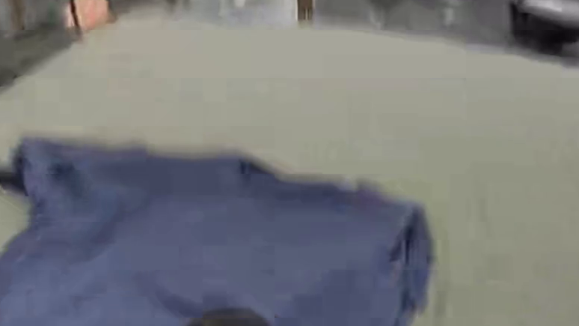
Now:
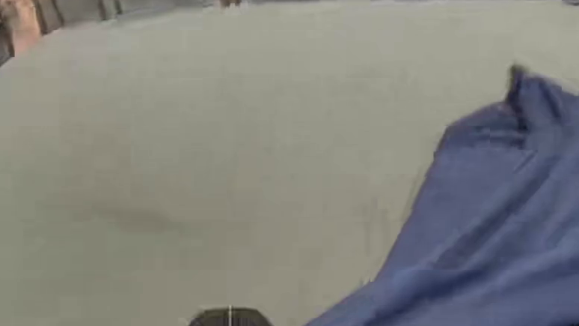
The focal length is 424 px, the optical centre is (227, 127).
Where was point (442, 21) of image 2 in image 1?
[525, 88]
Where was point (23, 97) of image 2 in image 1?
[101, 92]
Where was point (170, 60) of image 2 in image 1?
[257, 81]
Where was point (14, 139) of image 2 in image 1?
[93, 147]
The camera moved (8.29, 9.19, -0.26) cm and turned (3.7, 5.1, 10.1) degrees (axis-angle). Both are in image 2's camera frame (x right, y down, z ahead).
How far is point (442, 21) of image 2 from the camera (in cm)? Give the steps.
Same point in image 1: (525, 88)
Lens distortion: too large to triangulate
Depth by eye ≈ 82.5 cm
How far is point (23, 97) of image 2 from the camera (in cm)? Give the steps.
Same point in image 1: (101, 92)
Lens distortion: too large to triangulate
Depth by eye ≈ 76.3 cm
